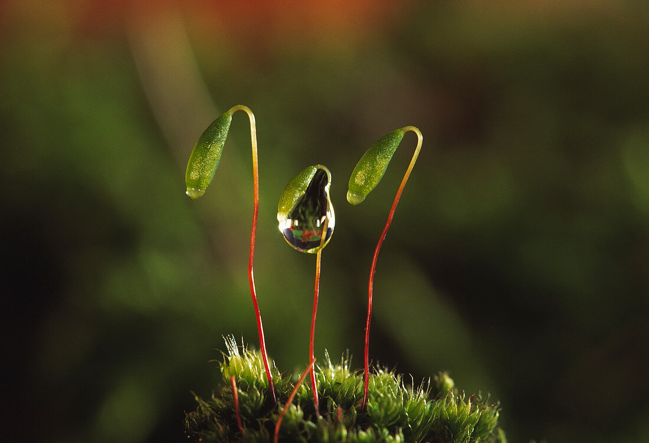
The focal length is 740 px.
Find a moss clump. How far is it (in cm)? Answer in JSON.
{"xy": [341, 408], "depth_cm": 3.0}
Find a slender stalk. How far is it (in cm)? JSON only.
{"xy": [251, 242], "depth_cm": 2.8}
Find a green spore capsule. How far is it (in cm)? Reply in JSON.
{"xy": [206, 156], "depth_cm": 2.8}
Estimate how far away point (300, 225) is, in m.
0.028
